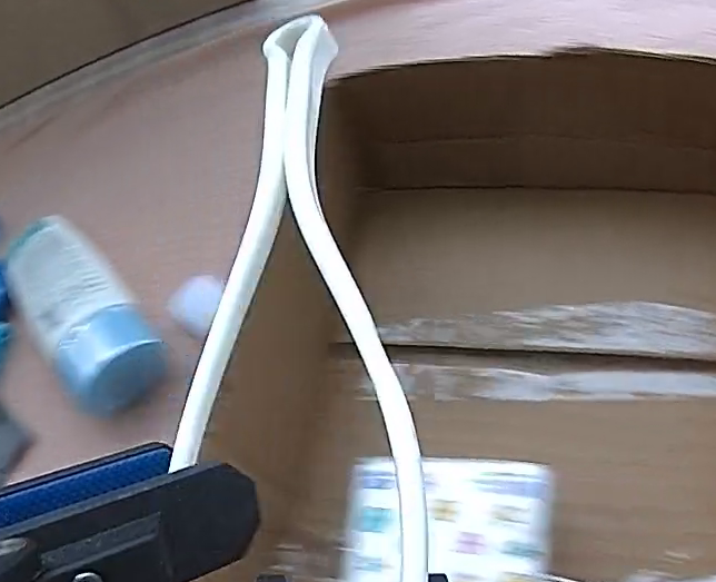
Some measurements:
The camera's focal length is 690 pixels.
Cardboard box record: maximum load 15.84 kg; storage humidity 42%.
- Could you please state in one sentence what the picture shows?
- The picture shows a white gripper held over an open cardboard box containing a colourfully patterned item, with a bottle and other objects lying outside the box.
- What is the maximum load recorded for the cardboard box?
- 15.84 kg.
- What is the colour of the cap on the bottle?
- Light blue.
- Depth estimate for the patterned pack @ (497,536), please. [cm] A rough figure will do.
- 18 cm
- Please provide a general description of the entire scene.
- A white, looped gripper extends over an open cardboard box that rests on a pinkish surface. Inside the box lies a white item with a colourful pattern, and strips of torn, whitish tape residue are visible on the cardboard. To the left of the box are a pale bottle with a blue cap, a small whitish object and some partly visible blue and grey items.
